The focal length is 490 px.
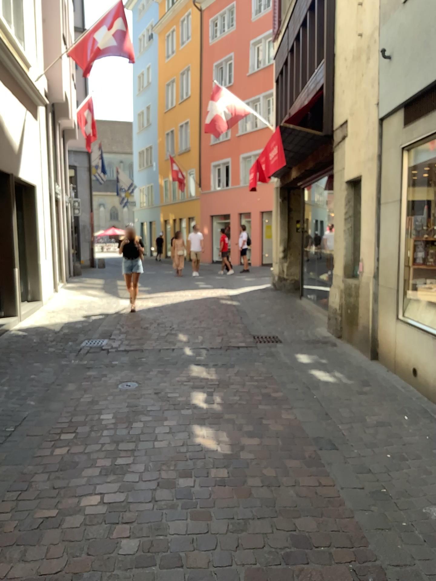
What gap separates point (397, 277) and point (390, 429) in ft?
5.72

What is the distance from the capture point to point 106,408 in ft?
13.0

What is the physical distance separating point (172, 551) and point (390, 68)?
4.47 m

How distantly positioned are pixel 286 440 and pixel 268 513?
0.92 meters

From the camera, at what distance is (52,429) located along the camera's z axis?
11.7 feet

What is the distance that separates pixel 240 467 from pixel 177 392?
1515 millimetres

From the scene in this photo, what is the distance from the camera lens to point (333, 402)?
163 inches

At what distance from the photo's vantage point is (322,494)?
2.64 m

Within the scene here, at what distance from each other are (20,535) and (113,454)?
0.87m

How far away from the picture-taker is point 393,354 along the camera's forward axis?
15.9 feet

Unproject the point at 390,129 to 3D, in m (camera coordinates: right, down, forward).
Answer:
(1.67, -1.55, 4.77)

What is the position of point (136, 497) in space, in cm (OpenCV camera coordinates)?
(-44, 110, 260)

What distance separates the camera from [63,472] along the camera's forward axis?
9.53 feet

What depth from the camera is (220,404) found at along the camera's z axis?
13.3 ft

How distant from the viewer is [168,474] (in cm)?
284

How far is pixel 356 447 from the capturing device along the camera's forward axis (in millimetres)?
3266

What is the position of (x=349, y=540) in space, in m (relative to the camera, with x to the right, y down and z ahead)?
(0.60, 1.16, 2.26)
